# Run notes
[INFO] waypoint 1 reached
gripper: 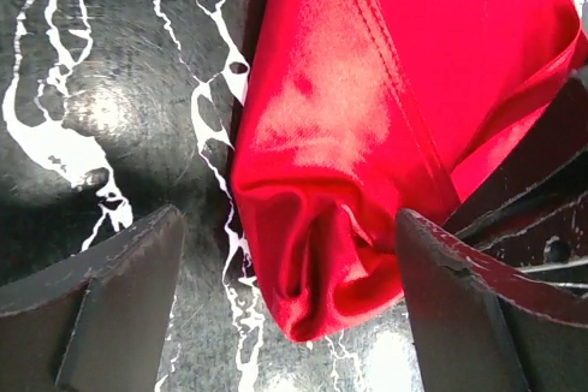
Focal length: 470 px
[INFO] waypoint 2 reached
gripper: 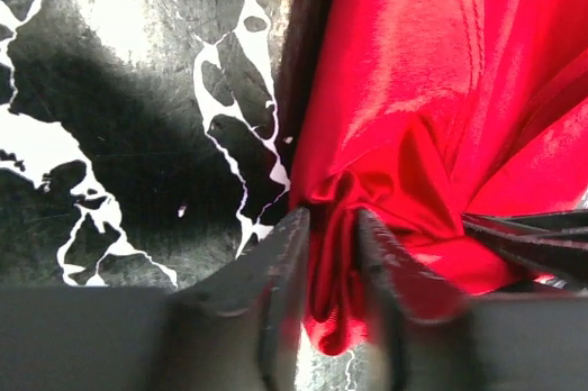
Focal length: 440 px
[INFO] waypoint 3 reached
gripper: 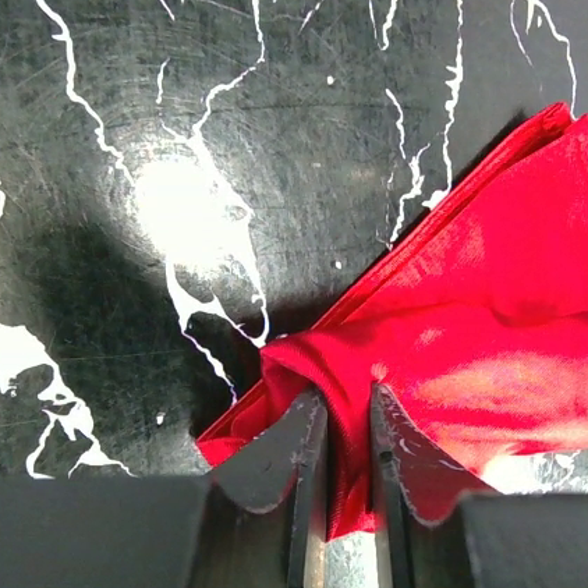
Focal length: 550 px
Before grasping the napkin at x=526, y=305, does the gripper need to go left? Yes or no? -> No
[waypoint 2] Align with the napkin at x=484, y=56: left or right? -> With the gripper as reference, the napkin at x=484, y=56 sits to the right.
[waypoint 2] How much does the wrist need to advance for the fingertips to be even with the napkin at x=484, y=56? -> Moving straight along its axis, the tool tip reaches the level of the napkin at x=484, y=56 after 7.1 cm.
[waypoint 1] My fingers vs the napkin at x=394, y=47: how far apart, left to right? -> The lateral shift required before the jaws line up with the napkin at x=394, y=47 is 4.3 cm to the right.
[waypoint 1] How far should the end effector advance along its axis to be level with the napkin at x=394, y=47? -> The along-axis distance from the fingertips to the napkin at x=394, y=47 works out to 8.8 cm.
